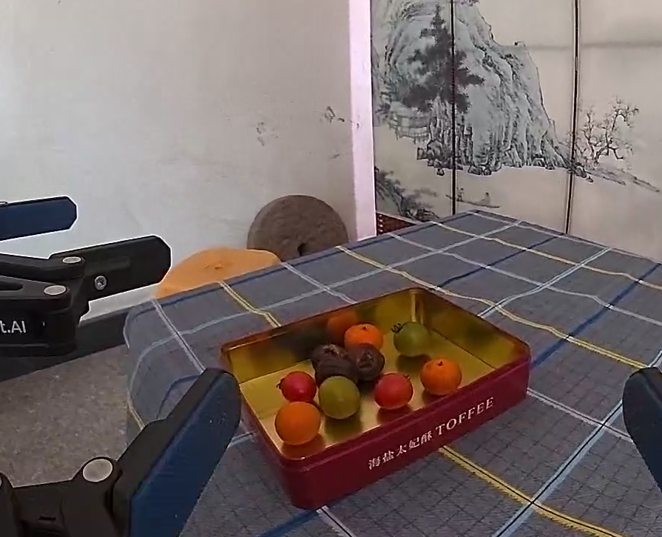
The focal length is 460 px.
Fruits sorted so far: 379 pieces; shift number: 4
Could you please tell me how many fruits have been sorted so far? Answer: 379 pieces
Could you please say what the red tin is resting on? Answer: The red tin is resting on a table covered with a plaid cloth.
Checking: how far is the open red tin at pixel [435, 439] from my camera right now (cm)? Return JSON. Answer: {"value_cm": 32.5}
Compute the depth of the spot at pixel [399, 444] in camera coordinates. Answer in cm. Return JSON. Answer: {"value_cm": 30.7}
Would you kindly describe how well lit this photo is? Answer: The scene is lit well enough to see the objects clearly.
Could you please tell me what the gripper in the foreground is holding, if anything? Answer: The gripper in the foreground does not appear to be holding anything.
